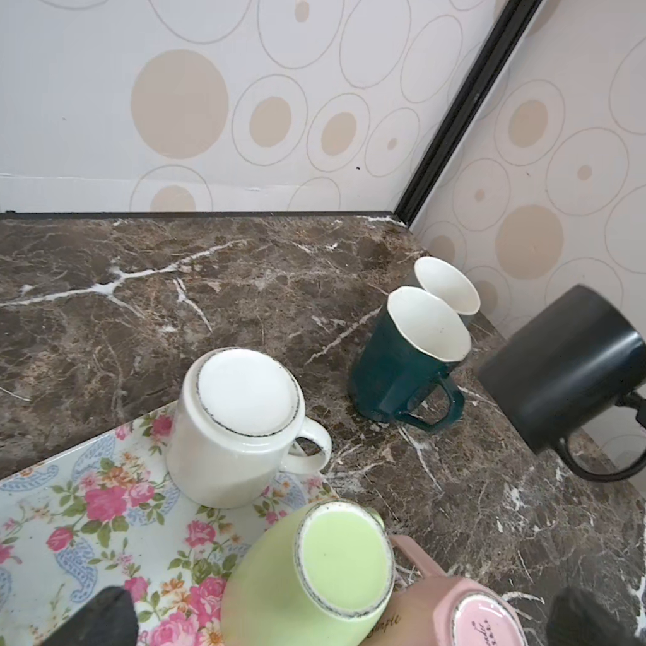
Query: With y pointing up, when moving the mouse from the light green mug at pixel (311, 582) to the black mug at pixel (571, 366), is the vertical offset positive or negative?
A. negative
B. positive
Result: B
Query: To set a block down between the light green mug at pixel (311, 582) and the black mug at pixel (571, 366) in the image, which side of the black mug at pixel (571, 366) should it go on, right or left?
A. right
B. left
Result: B
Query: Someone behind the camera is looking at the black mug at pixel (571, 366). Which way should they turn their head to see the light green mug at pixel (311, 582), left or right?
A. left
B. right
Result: A
